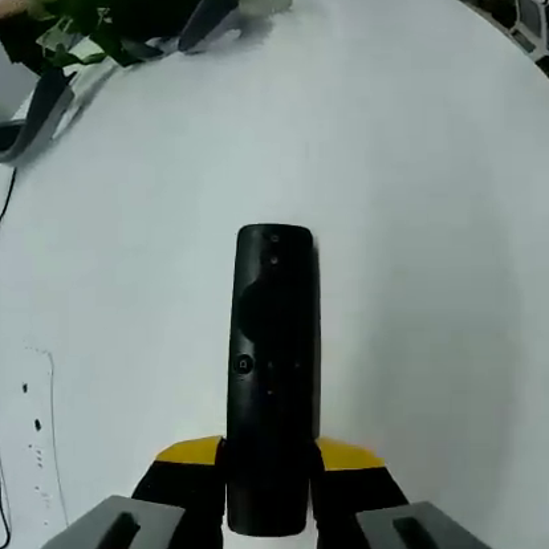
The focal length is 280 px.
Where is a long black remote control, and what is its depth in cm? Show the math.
Location: (276, 306)
Opposite edges: (228, 378), (314, 382)
Apparent span = √((314 - 228)² + (382 - 378)²) = 86 px
Real span ≈ 3.7 cm
Depth = focal length × real span / apparent span = 280 × 3.7 / 86 = 12.0 cm
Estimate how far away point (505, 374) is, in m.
0.113
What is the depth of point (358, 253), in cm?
14.2
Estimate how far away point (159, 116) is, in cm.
19.7
